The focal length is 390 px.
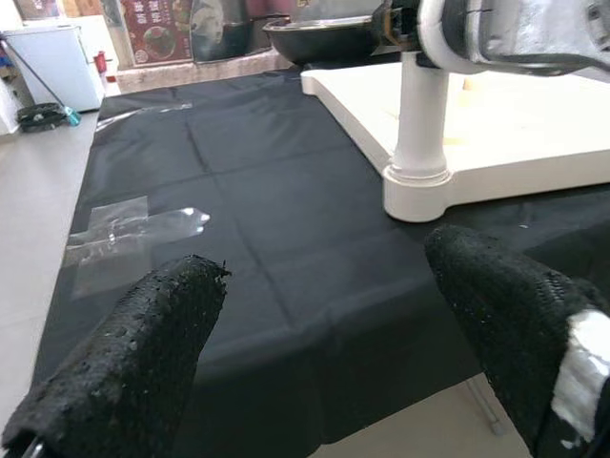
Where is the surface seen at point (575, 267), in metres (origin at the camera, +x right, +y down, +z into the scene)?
(0.210, 0.028, 0.308)

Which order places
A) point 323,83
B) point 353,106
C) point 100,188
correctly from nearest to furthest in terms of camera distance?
point 100,188 → point 353,106 → point 323,83

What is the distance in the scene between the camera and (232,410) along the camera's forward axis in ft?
0.779

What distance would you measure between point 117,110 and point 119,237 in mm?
501

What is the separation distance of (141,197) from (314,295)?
0.249 m

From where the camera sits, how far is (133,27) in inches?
44.64

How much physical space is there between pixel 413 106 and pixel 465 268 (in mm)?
237

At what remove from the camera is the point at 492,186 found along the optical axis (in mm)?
352

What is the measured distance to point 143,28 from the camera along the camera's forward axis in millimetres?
1142

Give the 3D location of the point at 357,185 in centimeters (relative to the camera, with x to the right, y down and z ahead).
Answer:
(5.2, -4.7, 40.8)

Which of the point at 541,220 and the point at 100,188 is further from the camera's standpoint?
the point at 100,188

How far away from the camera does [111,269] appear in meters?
0.313

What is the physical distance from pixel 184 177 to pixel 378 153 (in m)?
0.222

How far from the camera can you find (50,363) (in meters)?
0.236

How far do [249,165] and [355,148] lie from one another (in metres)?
0.135

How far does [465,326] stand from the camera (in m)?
0.088

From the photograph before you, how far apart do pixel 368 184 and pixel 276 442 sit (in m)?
0.253

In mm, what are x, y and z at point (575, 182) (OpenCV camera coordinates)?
(244, -45, 357)

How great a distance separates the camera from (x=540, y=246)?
300mm

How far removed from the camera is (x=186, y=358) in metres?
0.079

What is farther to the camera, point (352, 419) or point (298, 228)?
point (298, 228)

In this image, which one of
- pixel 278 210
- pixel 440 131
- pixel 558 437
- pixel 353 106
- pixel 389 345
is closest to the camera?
pixel 558 437
